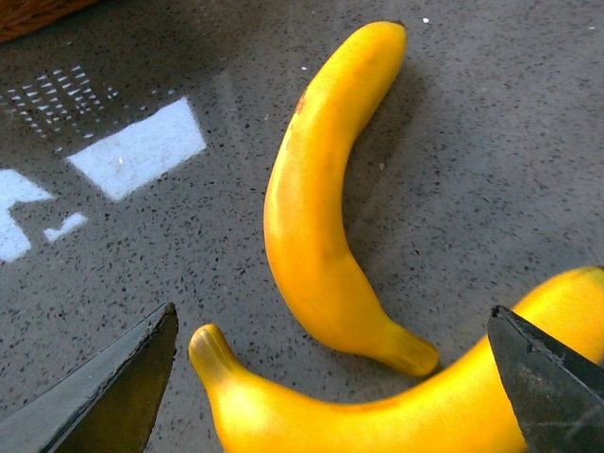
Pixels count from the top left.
closer: the surface at 576,263 or the surface at 276,217:
The surface at 276,217
farther object (the surface at 308,253 | the surface at 196,17):
The surface at 196,17
sensor-to-surface at 428,107 distance:
21.6 cm
distance from camera to the surface at 267,58:
22.4 cm
